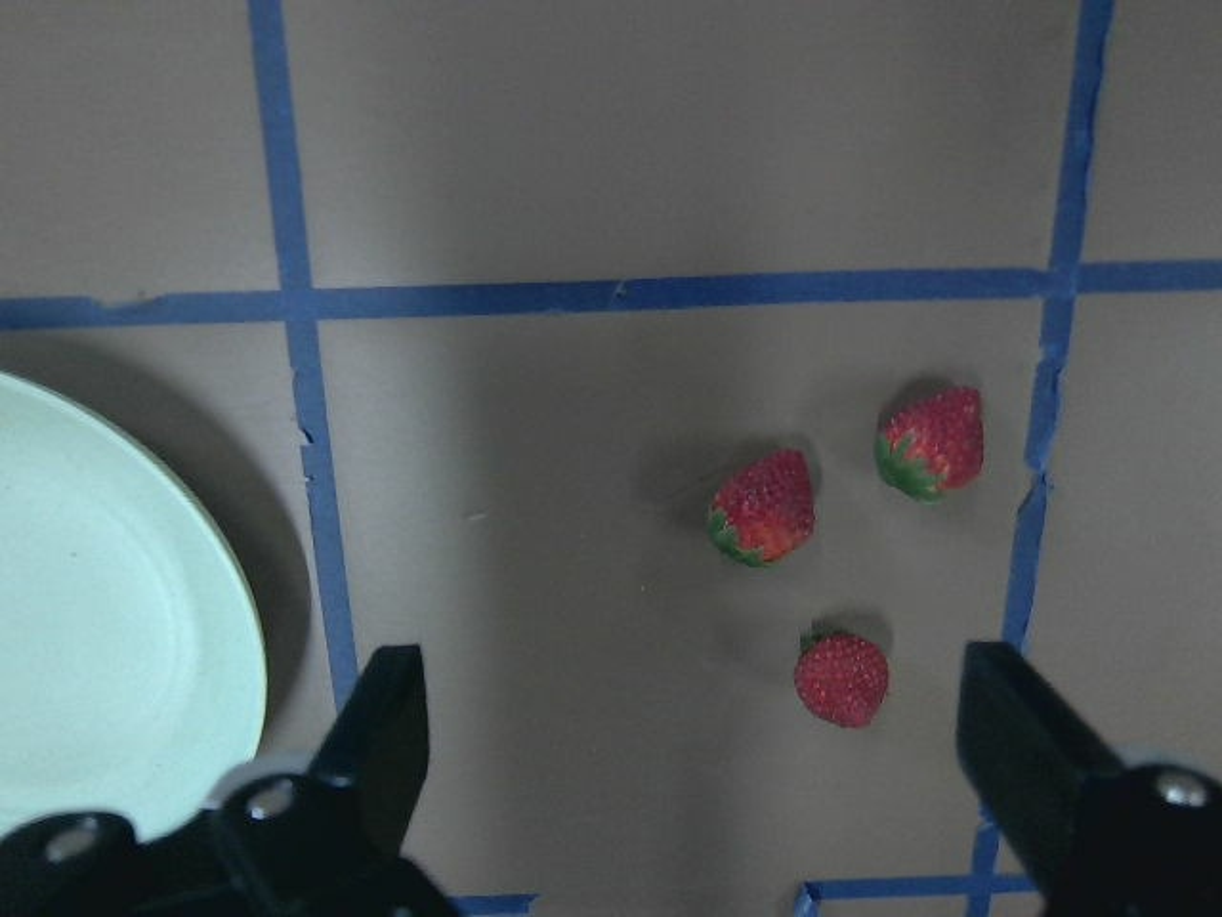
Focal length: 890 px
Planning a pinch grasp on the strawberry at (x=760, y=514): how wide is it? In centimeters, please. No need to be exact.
roughly 3 centimeters
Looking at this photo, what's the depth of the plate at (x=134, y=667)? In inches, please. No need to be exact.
roughly 12 inches
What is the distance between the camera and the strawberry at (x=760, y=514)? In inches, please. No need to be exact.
roughly 11 inches
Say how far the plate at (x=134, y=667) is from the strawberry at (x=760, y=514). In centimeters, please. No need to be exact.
roughly 22 centimeters
